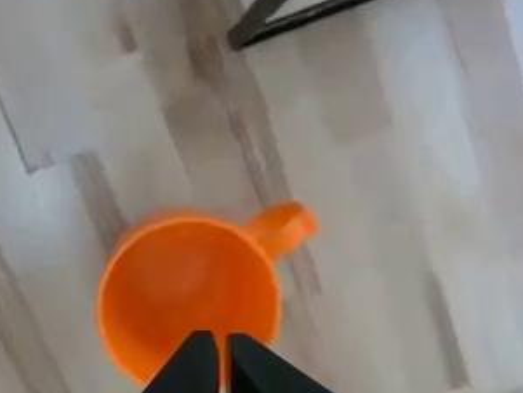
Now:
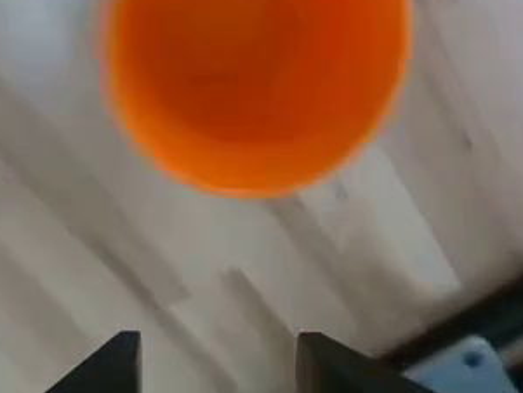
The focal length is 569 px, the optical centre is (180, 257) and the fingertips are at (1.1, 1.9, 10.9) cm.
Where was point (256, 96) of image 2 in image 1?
[183, 326]
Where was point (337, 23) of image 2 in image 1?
[242, 297]
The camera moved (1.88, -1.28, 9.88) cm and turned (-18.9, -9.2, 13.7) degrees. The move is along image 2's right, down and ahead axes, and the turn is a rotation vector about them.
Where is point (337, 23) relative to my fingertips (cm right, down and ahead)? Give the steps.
Match in image 1: (242, 297)
Lens distortion: small
Corrected for the turn = (242, 297) rotated by (18.9, 9.2, -13.7) degrees = (326, 77)
Parallax in y = 77 - 23 = 54 px
Pixels from centre = 77 - 257 = -180 px
Depth = (focal length · move down - pixels from centre · move ahead) / parallax = (569 · (-1.28) - (-180) · 9.88) / 54 = (-728.32 - (-1778.4)) / 54 = 1050.08 / 54 = 19.4 cm
Right of the camera = (x - centre x) · depth / focal length = (337 - 180) · 19.4 / 569 = 5.4 cm
Down from the camera = (y - centre y) · depth / focal length = (23 - 257) · 19.4 / 569 = -8.0 cm
From the fingertips = (right, down, depth) - fingertips = (5.4, -8.0, 19.4) - (1.1, 1.9, 10.9) = (4.3, -9.9, 8.5) cm
Between the fingers? no
